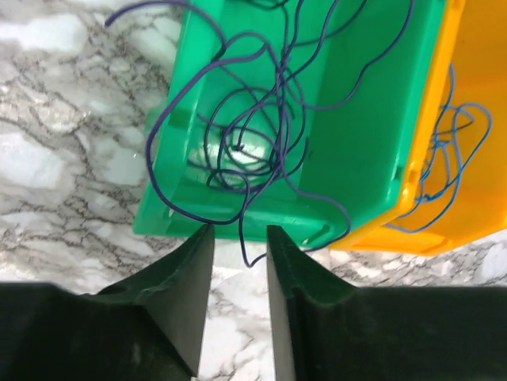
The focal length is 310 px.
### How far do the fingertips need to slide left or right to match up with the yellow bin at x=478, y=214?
My estimate is 16.4 centimeters right.

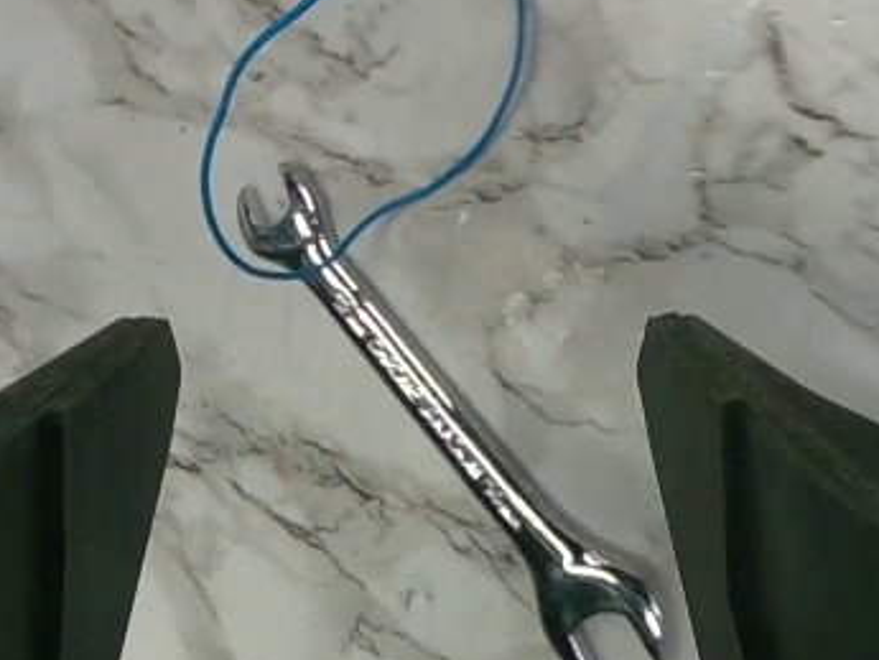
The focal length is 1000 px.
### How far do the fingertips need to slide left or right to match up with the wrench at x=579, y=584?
My estimate is 3.5 centimeters right.

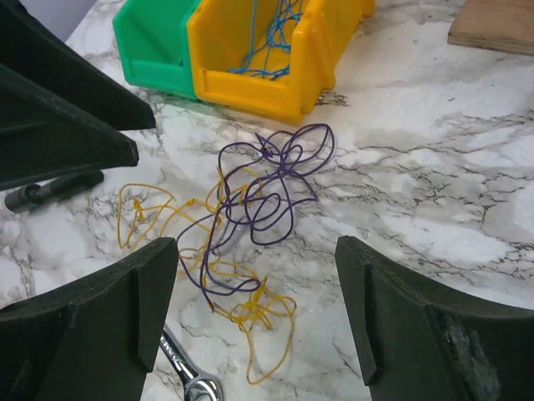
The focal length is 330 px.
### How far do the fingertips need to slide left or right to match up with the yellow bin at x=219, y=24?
My estimate is 3.8 centimeters left.

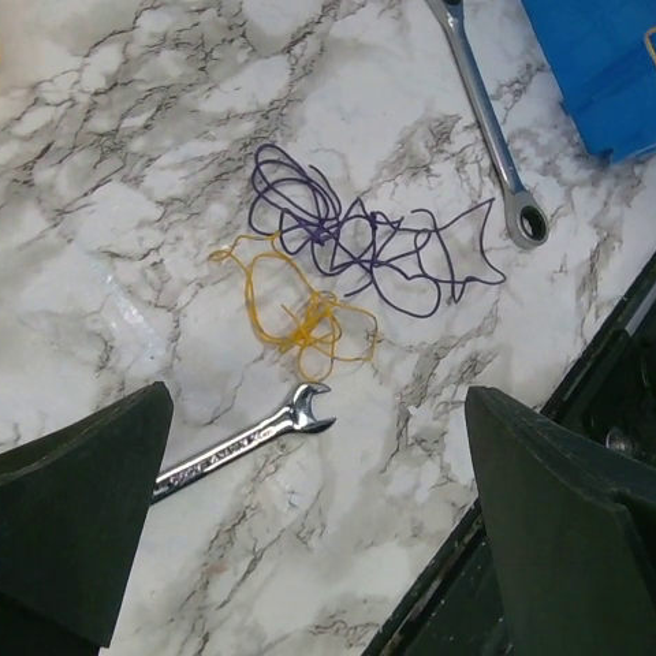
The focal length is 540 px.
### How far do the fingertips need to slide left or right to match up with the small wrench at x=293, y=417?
My estimate is 2.1 centimeters left.

